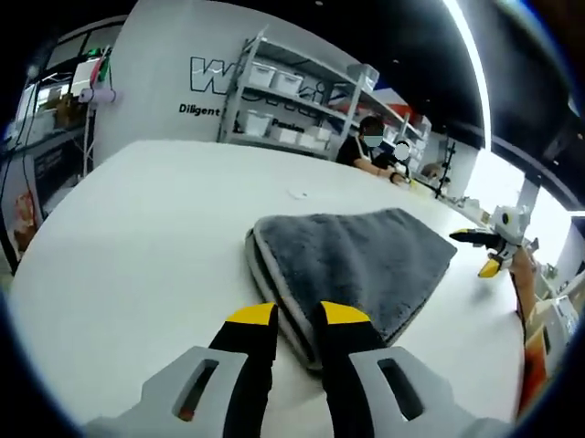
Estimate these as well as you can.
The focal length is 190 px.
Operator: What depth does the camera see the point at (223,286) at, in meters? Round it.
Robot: 0.15
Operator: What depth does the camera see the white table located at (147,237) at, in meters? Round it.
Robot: 0.16
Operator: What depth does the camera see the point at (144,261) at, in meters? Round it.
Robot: 0.14
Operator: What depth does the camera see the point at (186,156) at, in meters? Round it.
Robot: 0.47
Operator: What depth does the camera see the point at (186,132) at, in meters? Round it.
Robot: 1.95
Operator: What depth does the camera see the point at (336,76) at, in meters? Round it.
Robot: 2.03
